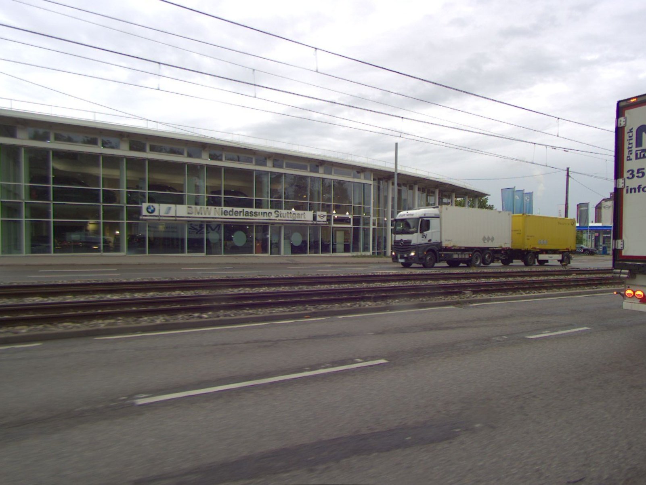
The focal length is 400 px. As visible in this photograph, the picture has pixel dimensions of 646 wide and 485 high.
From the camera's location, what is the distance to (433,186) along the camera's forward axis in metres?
50.1

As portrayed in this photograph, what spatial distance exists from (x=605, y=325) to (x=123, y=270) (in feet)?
51.9

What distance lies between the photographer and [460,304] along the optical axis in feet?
32.5

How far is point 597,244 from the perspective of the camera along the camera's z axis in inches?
262

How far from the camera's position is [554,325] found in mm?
7459

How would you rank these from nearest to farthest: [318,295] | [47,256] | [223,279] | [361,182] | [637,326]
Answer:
[637,326], [318,295], [223,279], [47,256], [361,182]

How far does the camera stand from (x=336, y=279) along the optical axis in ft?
46.5

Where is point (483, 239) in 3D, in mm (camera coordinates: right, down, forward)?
(11499, -221, 28253)

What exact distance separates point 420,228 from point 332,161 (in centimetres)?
1354

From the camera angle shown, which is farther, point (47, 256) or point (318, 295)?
point (47, 256)

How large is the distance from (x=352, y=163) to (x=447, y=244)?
14.0 m

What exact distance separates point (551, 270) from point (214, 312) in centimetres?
1936

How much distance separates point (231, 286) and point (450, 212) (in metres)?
19.0

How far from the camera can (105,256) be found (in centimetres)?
2264

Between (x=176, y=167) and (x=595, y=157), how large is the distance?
63.7 meters

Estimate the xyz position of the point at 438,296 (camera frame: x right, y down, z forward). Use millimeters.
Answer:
(3030, 1364, 10344)

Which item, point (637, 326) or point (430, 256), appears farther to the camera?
point (430, 256)

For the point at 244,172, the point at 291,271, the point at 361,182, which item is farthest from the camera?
the point at 244,172

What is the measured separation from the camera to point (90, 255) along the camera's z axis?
2314cm

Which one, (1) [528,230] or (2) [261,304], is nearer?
(2) [261,304]

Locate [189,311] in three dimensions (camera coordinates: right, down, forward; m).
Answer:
(-2.53, 1.26, 7.60)

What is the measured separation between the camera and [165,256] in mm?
24404

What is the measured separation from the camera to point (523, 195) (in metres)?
52.4
